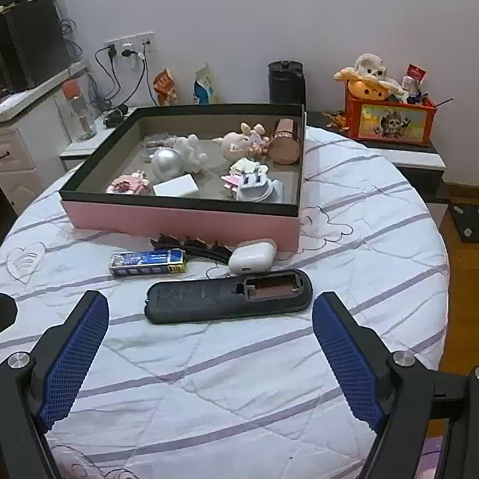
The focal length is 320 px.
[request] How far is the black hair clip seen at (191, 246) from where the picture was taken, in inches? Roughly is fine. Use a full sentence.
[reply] In this image, the depth of the black hair clip seen at (191, 246) is roughly 13 inches.
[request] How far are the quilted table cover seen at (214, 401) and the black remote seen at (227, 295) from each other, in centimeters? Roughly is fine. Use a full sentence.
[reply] Measured point to point, the quilted table cover seen at (214, 401) and the black remote seen at (227, 295) are 10 centimeters apart.
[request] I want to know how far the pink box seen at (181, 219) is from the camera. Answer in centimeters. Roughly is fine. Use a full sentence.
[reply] The estimated depth of the pink box seen at (181, 219) from the camera is 33 centimeters.
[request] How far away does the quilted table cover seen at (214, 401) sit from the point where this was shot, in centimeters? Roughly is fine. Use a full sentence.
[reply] Relative to the camera, the quilted table cover seen at (214, 401) sits at a depth of 21 centimeters.
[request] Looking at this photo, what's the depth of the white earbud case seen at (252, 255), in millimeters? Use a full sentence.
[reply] Looking through the camera, the white earbud case seen at (252, 255) is about 289 millimeters away.
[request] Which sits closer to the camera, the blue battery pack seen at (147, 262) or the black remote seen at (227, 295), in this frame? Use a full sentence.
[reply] Out of the blue battery pack seen at (147, 262) and the black remote seen at (227, 295), closest to the camera is the black remote.
